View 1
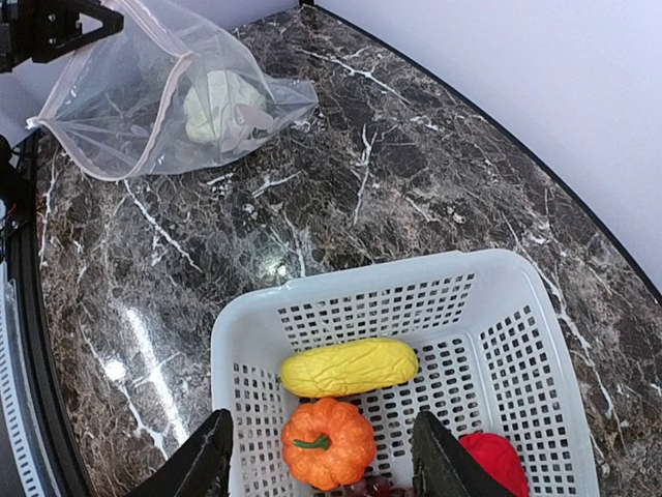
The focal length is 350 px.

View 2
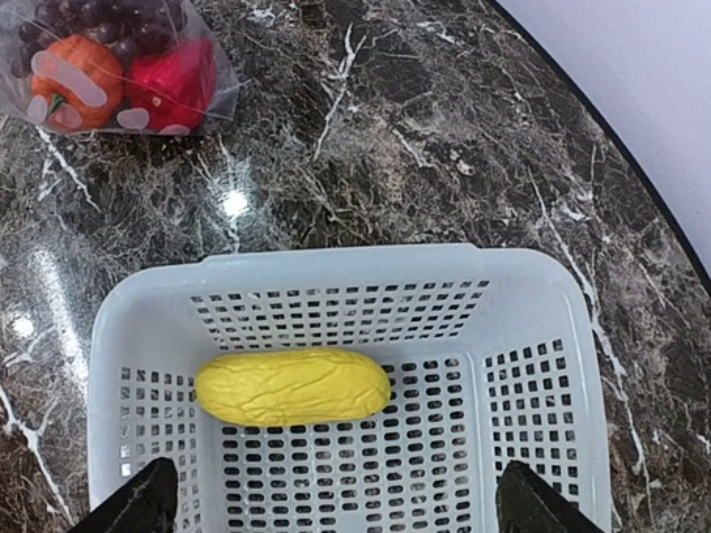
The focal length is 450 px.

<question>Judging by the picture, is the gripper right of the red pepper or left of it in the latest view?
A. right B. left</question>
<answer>A</answer>
